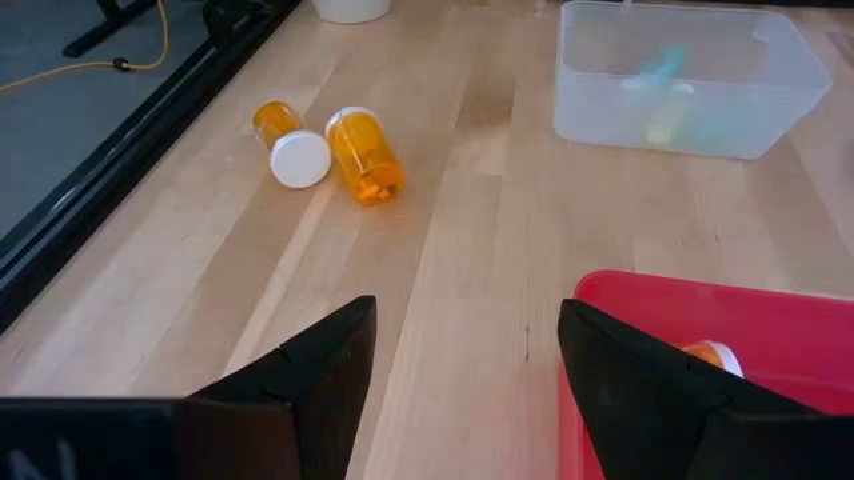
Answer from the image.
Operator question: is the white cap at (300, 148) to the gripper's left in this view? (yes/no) yes
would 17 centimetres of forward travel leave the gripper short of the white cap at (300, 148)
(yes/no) yes
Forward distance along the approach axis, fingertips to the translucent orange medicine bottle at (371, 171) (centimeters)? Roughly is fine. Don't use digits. twenty-one centimetres
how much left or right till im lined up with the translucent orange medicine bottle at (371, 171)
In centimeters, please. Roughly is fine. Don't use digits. five centimetres left
